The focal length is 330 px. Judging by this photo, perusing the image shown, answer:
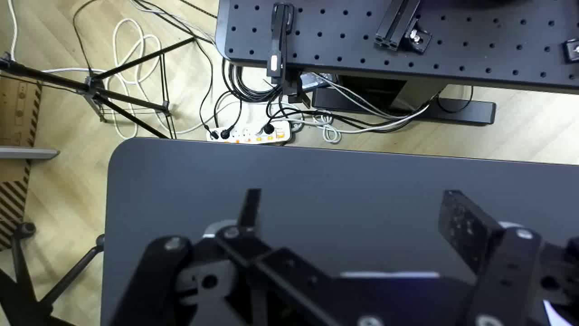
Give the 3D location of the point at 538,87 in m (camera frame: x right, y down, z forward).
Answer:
(0.310, -0.096, 0.416)

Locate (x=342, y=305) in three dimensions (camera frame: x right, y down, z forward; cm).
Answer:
(1.1, 3.2, 7.4)

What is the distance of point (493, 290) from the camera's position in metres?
0.081

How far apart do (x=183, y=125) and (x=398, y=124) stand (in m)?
0.922

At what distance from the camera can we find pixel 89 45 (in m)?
1.625

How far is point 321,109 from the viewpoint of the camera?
126.1cm

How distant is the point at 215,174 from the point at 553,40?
0.467 m

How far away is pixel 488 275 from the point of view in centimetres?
8.8

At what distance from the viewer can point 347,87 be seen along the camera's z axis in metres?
1.199

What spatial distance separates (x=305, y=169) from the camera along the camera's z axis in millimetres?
464

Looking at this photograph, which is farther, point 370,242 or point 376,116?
point 376,116

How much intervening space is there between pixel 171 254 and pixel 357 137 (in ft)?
3.953

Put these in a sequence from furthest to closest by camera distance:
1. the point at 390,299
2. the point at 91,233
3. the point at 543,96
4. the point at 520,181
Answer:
the point at 91,233
the point at 543,96
the point at 520,181
the point at 390,299

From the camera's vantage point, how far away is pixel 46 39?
1.678 metres

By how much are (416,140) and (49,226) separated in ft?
5.934

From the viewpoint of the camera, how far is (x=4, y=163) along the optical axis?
64.11 inches

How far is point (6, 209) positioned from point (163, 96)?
102.6 cm

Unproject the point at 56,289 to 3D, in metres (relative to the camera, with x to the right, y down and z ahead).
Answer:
(-1.052, 0.559, 1.487)

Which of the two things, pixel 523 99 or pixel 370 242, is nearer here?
pixel 370 242

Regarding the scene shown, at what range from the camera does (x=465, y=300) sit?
0.080 m

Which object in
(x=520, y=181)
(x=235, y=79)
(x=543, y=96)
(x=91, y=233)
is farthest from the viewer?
(x=91, y=233)

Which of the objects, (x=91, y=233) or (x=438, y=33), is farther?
(x=91, y=233)

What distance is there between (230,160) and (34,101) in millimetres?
1756
